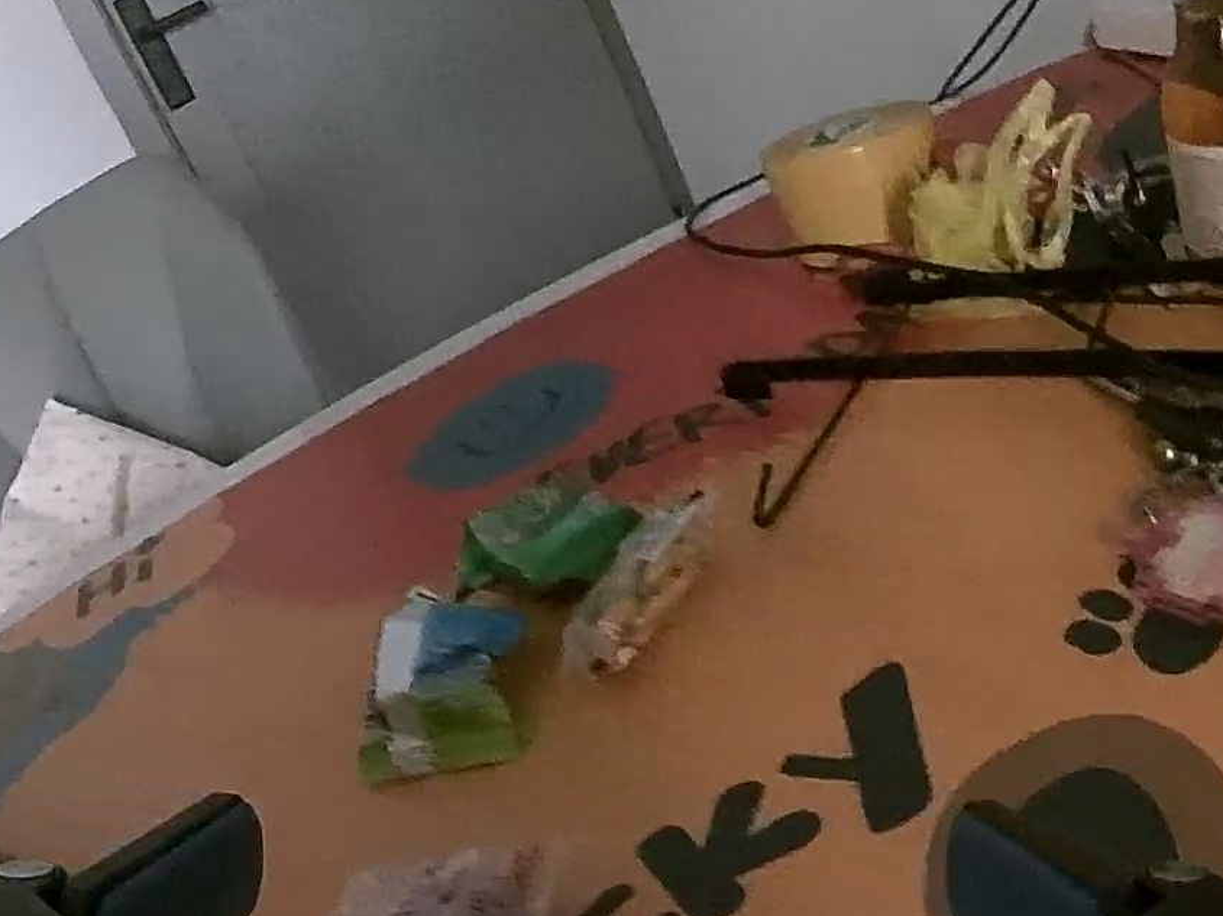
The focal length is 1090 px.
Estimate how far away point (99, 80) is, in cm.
161.6
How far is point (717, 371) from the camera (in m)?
0.419
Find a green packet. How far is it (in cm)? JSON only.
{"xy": [560, 534], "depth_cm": 31.1}
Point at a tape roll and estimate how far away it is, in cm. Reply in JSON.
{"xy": [841, 174], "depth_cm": 42.3}
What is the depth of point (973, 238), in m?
0.366
